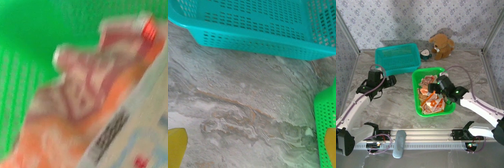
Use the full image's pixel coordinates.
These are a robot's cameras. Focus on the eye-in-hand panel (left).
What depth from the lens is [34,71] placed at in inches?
12.02

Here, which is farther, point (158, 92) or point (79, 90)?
point (79, 90)

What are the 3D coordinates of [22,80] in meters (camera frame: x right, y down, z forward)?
(-0.063, -0.004, 0.288)

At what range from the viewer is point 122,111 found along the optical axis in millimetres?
202

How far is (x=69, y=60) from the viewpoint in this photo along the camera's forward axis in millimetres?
245

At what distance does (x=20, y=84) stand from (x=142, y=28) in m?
0.137

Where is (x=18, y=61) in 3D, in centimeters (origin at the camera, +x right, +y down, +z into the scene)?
(-6.7, -2.4, 29.0)

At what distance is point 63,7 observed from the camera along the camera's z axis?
0.900 feet

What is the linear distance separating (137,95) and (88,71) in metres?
0.052

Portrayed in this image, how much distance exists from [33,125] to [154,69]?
0.352ft

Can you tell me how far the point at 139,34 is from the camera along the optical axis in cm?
26.1

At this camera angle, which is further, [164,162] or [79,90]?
[79,90]

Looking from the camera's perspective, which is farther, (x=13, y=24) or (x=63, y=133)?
(x=13, y=24)

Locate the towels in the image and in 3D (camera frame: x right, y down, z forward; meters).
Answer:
(141, 145), at (0.043, 0.045, 0.190)

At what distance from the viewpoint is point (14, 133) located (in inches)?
10.59

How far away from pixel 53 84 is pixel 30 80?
42 millimetres

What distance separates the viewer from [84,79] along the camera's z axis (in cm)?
24.0

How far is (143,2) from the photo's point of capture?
0.254 meters
